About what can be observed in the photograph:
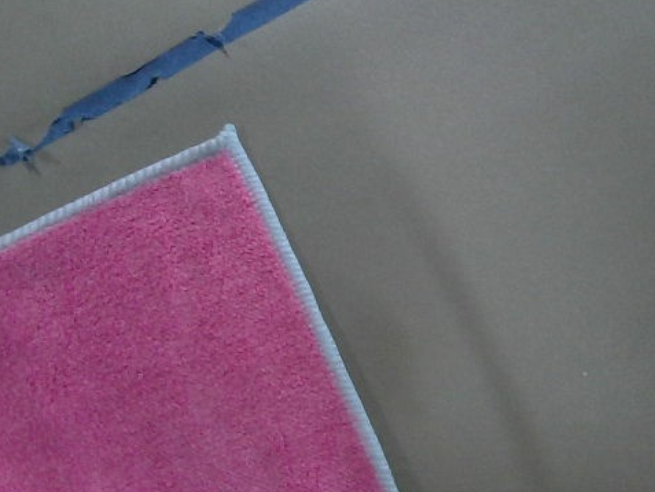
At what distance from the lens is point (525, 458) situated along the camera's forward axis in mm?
242

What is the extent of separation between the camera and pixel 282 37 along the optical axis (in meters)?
0.253

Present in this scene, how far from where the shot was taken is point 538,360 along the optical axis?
242mm

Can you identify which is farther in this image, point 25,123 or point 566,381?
point 25,123

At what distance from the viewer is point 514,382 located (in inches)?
9.55

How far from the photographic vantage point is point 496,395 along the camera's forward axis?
243 millimetres

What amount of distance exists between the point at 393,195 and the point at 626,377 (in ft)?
0.368

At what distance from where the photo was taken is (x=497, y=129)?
9.62 inches

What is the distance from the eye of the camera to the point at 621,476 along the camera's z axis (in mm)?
238

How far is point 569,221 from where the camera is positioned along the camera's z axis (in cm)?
24.1

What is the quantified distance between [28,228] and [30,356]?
0.169ft

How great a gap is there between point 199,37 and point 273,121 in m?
0.046

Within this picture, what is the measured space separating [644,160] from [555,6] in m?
0.069

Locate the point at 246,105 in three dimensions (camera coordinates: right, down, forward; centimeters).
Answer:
(-3.2, -5.6, 25.4)

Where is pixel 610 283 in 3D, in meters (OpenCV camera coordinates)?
(0.108, 0.014, 0.239)

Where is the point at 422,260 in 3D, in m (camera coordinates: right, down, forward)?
(0.037, 0.006, 0.247)

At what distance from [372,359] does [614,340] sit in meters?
0.092

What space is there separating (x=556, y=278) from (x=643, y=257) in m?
0.033

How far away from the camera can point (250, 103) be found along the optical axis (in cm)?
25.4

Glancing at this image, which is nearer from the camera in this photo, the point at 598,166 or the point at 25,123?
the point at 598,166

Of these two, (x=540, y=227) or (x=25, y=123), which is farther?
(x=25, y=123)
